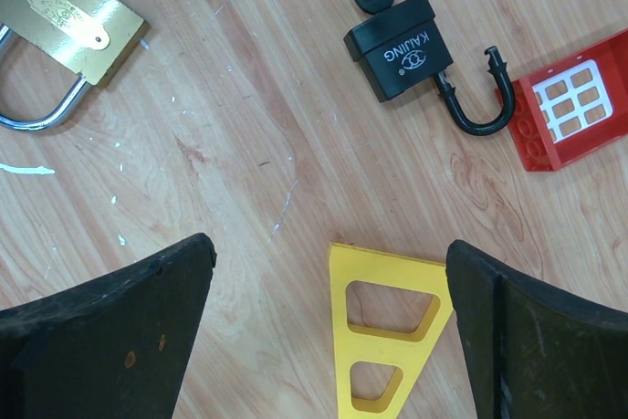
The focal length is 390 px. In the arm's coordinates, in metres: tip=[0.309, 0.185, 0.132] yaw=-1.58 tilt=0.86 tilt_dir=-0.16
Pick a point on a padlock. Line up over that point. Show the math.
Padlock: pixel (64, 15)
Spot straight below the gripper: (307, 218)
Gap right in the picture ≈ -0.139 m
Gap up in the picture ≈ 0.121 m
Picture right, in the arm's axes = (cos(yaw), sin(yaw)) = (cos(-1.58), sin(-1.58)) = (-0.009, -1.000)
Picture up, in the arm's axes = (-sin(yaw), cos(yaw)) = (1.000, -0.009)
Move = gap right · picture right + gap up · picture up = -0.139 · (-0.009, -1.000) + 0.121 · (1.000, -0.009) = (0.122, 0.138) m
Target = tip + move = (0.309, 0.185) + (0.122, 0.138) = (0.431, 0.323) m
Distance to move = √(0.122² + 0.138²) = 0.184 m
Lined up already (within 0.02 m)? 0.184 ≥ 0.02, so no
